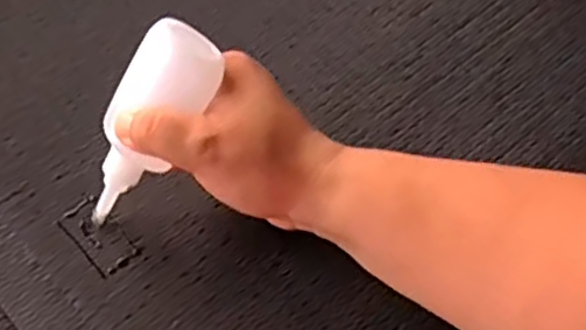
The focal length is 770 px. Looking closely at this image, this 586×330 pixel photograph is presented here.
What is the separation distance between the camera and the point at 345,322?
418mm

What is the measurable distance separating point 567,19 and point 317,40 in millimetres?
181

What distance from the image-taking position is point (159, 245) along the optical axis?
43.2 cm

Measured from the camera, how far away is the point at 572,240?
0.355 metres

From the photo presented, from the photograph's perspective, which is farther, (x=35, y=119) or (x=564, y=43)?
(x=564, y=43)

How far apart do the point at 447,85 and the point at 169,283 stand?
228 millimetres

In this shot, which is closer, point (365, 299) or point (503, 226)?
point (503, 226)

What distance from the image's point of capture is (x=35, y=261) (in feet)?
1.375

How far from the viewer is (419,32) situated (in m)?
0.537

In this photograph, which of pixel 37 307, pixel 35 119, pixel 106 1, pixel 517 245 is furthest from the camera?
pixel 106 1

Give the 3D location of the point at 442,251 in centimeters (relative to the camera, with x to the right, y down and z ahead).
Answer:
(7.0, 4.1, 37.1)

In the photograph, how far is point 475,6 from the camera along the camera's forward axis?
55.8 cm

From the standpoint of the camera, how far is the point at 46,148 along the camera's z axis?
45.6 centimetres

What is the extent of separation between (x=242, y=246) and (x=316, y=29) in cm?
17.1

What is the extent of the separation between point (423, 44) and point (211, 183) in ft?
0.722

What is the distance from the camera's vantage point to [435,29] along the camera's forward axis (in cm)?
54.2

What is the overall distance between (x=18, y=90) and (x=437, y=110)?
0.267 meters

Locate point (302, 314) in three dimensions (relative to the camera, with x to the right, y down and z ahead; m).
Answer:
(0.005, 0.081, 0.420)

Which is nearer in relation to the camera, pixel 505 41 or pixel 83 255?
pixel 83 255

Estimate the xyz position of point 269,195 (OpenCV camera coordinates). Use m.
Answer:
(-0.012, 0.015, 0.379)

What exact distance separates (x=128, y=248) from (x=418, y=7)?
0.268 m

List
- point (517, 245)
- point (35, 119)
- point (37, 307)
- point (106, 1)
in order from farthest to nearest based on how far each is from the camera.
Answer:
point (106, 1), point (35, 119), point (37, 307), point (517, 245)

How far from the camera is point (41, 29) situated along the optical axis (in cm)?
50.2
